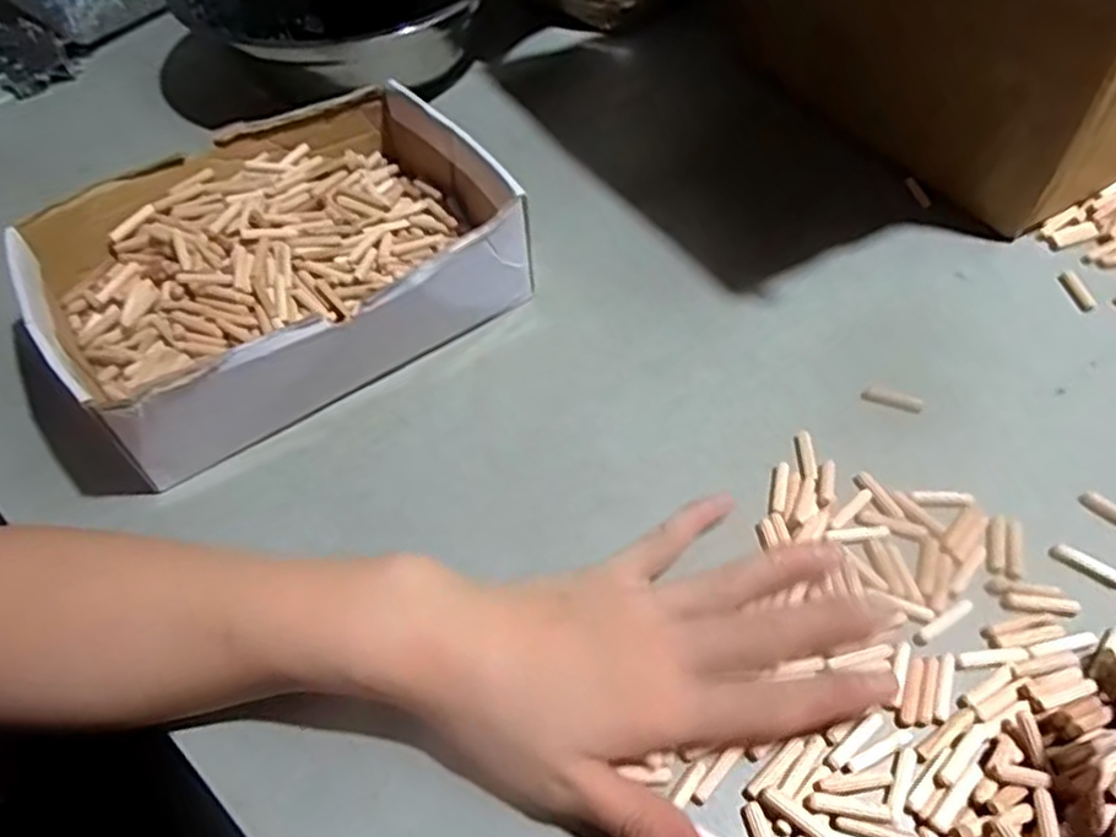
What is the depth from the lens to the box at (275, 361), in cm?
44.6
